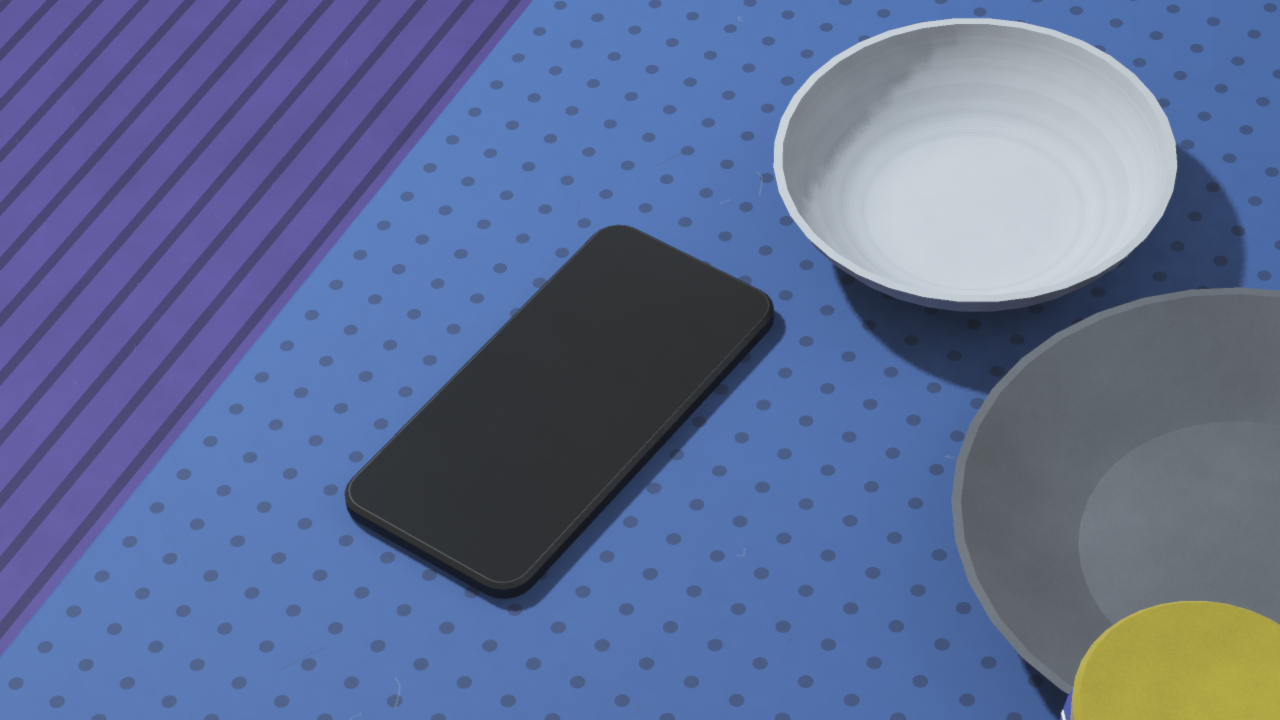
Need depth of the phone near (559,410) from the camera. Roughly 1.102 m from the viewpoint.
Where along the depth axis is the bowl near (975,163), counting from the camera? The camera is 1.174 m from the bowl near (975,163).
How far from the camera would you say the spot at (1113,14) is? That's 1.228 m.
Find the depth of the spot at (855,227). I'd say 1.153 m.
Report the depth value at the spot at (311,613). It's 1.061 m away.
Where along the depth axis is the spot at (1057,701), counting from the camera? About 1.023 m from the camera.
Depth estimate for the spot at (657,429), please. About 1.094 m.
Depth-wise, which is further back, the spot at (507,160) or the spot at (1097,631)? Farther: the spot at (507,160)
